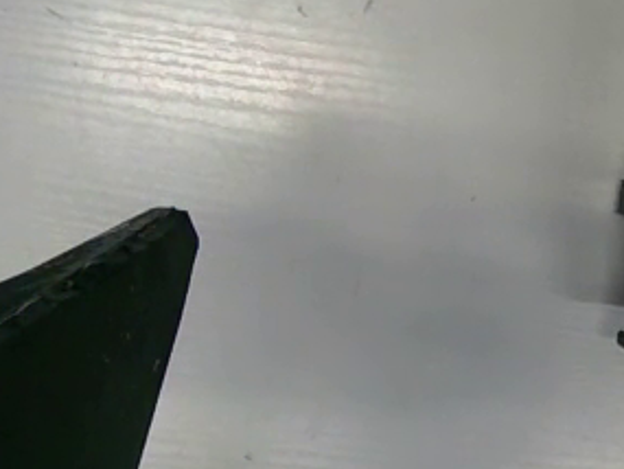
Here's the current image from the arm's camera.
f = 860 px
- What's the depth to the point at [252, 415]?
(A) 0.17m
(B) 0.35m
- B
- What's the depth to the point at [281, 459]?
(A) 0.35m
(B) 0.61m
- A
- What's the depth to the point at [233, 207]?
(A) 0.34m
(B) 0.19m
- A
- What's the depth to the point at [347, 450]?
(A) 0.35m
(B) 0.53m
- A
- What's the depth to the point at [434, 292]?
(A) 0.34m
(B) 0.61m
(C) 0.19m
- A
